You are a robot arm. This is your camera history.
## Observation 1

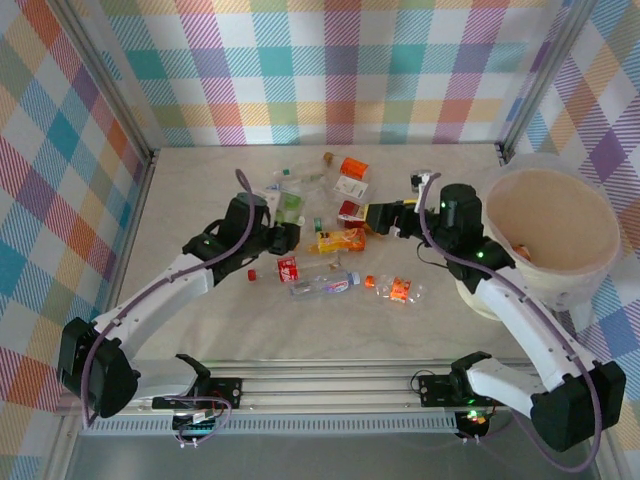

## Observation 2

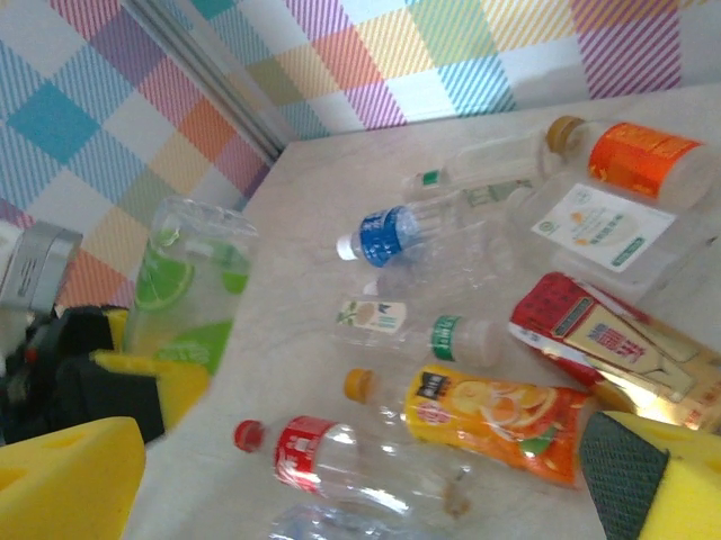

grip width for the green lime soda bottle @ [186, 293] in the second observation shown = 5.5 cm.
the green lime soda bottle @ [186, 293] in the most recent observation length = 8.0 cm.
